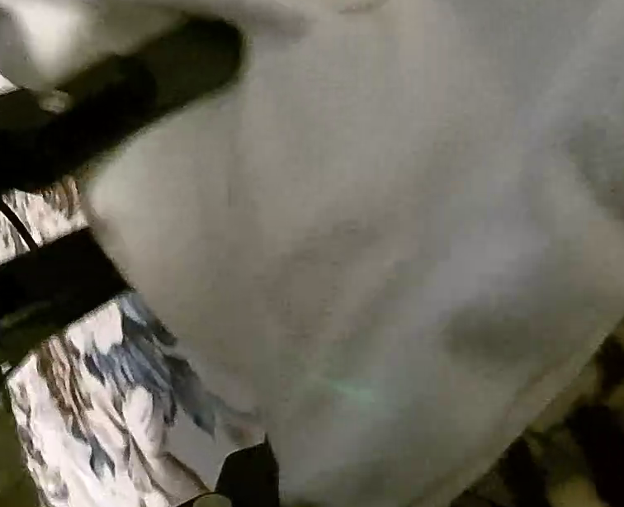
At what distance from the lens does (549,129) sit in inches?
2.52

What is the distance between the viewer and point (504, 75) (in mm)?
68

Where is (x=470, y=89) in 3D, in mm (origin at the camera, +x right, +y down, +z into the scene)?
(24, -25, 73)

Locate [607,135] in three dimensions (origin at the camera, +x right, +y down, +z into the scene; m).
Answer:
(0.039, -0.016, 0.058)

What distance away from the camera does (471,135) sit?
74 millimetres

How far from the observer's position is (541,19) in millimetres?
62

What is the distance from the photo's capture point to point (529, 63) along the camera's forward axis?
0.07m

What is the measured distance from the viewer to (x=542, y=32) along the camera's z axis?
6.2cm

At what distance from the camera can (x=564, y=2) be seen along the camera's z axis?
0.192 ft

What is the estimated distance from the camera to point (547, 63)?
0.06 meters

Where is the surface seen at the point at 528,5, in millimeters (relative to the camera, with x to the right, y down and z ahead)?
(31, -37, 63)

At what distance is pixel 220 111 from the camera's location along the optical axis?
0.10 m
